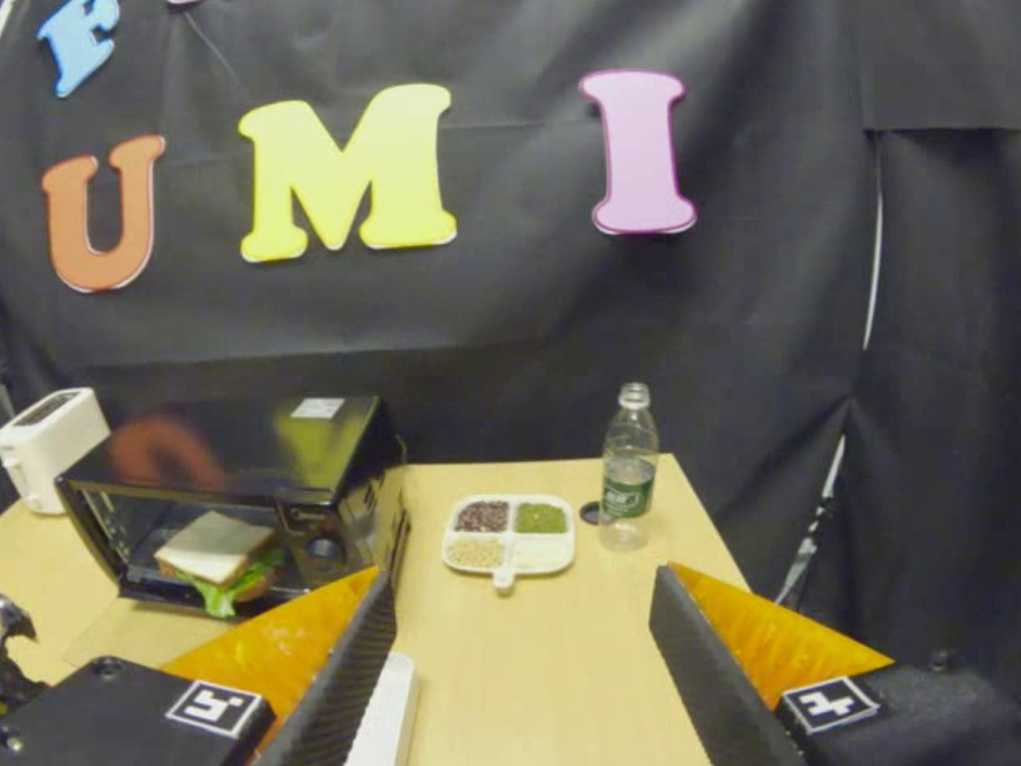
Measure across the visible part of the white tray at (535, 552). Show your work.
True span ≈ 15.8 cm
Opposite edges: (444, 535), (574, 535)
Span in pixels = 574 - 444 = 130 px
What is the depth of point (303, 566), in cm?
41.6
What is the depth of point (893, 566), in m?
0.693
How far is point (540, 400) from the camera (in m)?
0.816
